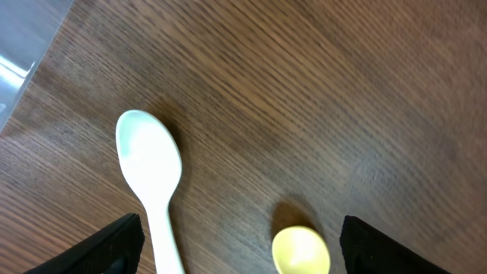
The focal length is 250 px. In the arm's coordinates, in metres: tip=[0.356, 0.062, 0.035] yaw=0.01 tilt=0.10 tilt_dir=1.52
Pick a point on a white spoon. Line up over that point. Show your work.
White spoon: at (149, 157)
Spot straight below the gripper: (241, 168)
Offset right in the picture ≈ -0.047 m
Offset up in the picture ≈ 0.011 m
Picture right, in the arm's axes = (cos(yaw), sin(yaw)) = (cos(0.01), sin(0.01)) = (1.000, 0.010)
Picture up, in the arm's axes = (-sin(yaw), cos(yaw)) = (-0.010, 1.000)
Move = offset right * picture right + offset up * picture up = -0.047 * (1.000, 0.010) + 0.011 * (-0.010, 1.000) = (-0.047, 0.011) m
Goal = tip + move = (0.356, 0.062) + (-0.047, 0.011) = (0.309, 0.073) m
Length of the move = sqrt((-0.047)^2 + 0.011^2) = 0.048 m
Lined up to begin with (within 0.02 m)? 0.048 >= 0.02, so no
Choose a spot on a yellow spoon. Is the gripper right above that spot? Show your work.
Yellow spoon: at (300, 250)
Spot straight below the gripper: (241, 168)
Offset right in the picture ≈ 0.037 m
Offset up in the picture ≈ -0.053 m
Picture right, in the arm's axes = (cos(yaw), sin(yaw)) = (cos(0.01), sin(0.01)) = (1.000, 0.010)
Picture up, in the arm's axes = (-sin(yaw), cos(yaw)) = (-0.010, 1.000)
Move = offset right * picture right + offset up * picture up = 0.037 * (1.000, 0.010) + (-0.053) * (-0.010, 1.000) = (0.038, -0.053) m
Goal = tip + move = (0.356, 0.062) + (0.038, -0.053) = (0.394, 0.009) m
Length of the move = sqrt(0.038^2 + (-0.053)^2) = 0.065 m
Lined up (within 0.02 m)? 0.065 >= 0.02, so no
